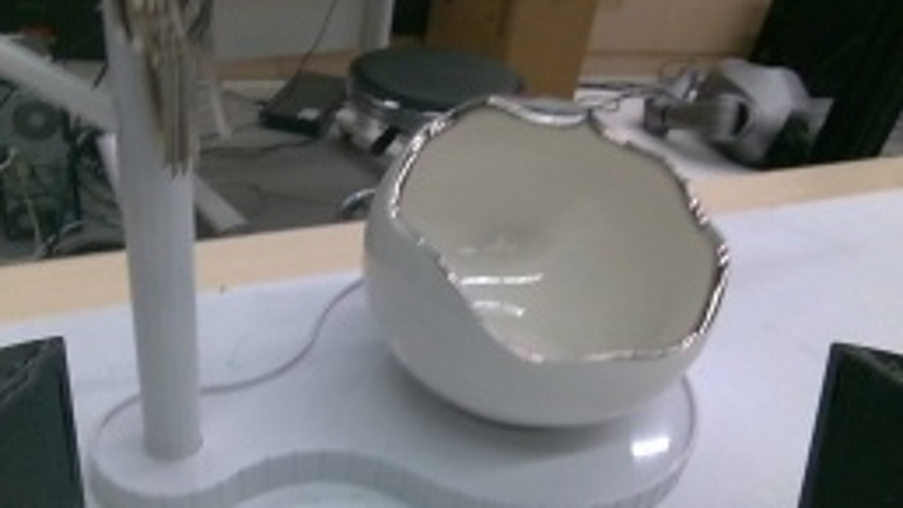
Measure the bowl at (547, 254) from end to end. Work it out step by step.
Physical span ≈ 12.5 cm
Edges: (391, 168), (683, 368)
Span in the image = √((683 − 391)² + (368 − 168)²) = 354 px
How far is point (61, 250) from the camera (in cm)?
159.0
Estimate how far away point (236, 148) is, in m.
2.135
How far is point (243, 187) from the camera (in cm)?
195.4
